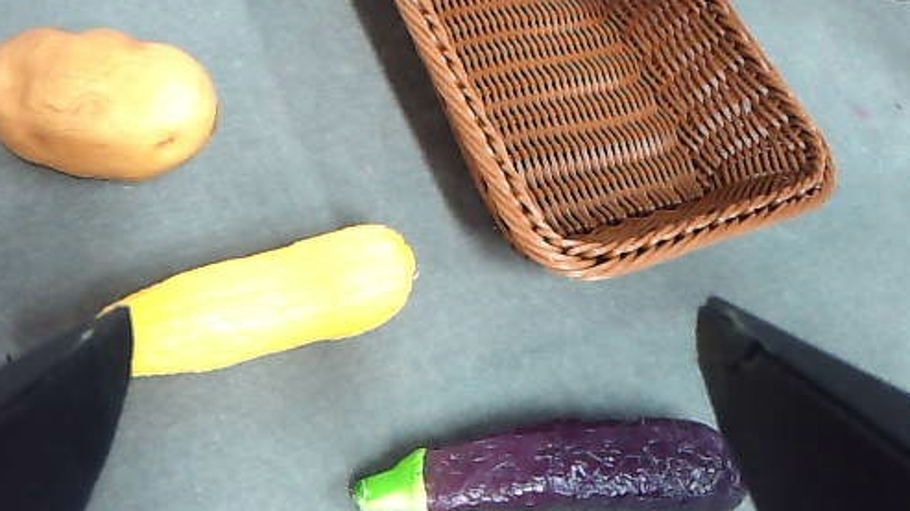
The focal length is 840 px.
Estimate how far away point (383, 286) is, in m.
0.342
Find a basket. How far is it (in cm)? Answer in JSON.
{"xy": [632, 131], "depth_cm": 47.6}
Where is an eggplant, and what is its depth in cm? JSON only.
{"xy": [656, 467], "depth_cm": 34.2}
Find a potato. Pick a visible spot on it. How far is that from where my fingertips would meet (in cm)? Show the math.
Where the fingertips would meet: pixel (417, 329), depth ≈ 13.3 cm
Potato: pixel (111, 104), depth ≈ 33.2 cm
Forward = object depth − fingertip depth = 33.2 − 13.3 = 19.9 cm
Right of the fingertips ≈ -12.1 cm
Down from the fingertips ≈ -4.9 cm
Straight-line distance = √(forward² + right² + down²) = √(19.9² + (-12.1)² + (-4.9)²) = 23.8 cm
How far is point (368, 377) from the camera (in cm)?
36.3
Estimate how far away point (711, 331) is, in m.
0.126
